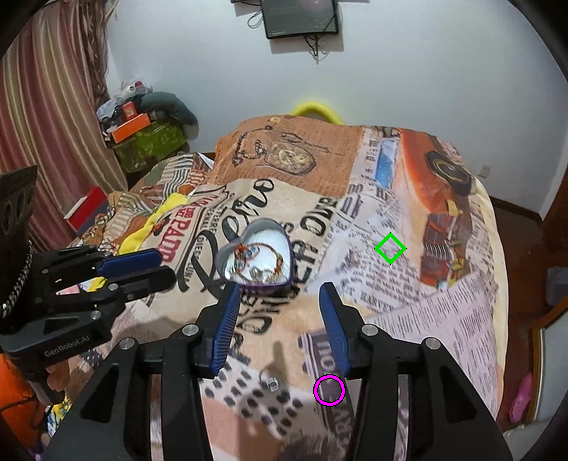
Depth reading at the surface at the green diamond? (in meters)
0.301
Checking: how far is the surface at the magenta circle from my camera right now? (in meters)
0.156
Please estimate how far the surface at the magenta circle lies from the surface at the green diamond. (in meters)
0.225
